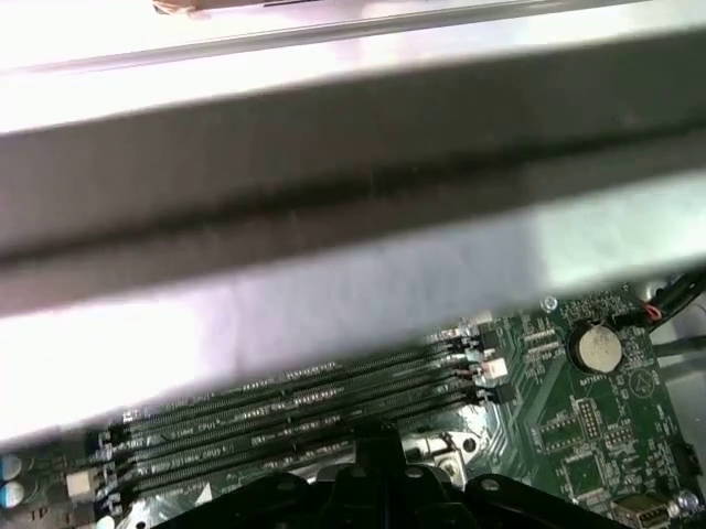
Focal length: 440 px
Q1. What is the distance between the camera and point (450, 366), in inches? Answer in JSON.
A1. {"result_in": 7.0}

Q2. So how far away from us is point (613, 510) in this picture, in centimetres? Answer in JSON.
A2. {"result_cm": 18.0}

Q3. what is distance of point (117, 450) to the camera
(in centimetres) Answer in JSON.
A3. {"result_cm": 15.3}

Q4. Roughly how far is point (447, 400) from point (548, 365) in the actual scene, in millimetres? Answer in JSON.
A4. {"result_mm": 49}

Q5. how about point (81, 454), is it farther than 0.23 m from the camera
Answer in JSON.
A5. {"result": false}

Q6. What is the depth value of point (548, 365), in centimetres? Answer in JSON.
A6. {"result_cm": 18.7}

